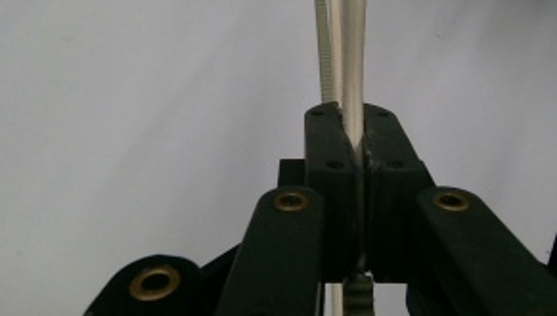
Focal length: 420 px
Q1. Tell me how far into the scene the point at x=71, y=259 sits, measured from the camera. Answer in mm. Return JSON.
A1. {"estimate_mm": 245}

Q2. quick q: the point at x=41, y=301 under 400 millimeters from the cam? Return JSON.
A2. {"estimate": true}

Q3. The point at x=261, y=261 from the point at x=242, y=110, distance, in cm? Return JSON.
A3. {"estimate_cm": 22.5}

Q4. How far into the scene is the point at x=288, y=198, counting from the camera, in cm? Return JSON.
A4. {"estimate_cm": 8.0}

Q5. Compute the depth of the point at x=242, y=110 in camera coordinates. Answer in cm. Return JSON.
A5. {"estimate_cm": 28.2}

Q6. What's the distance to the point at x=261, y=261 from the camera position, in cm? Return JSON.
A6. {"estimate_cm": 6.4}

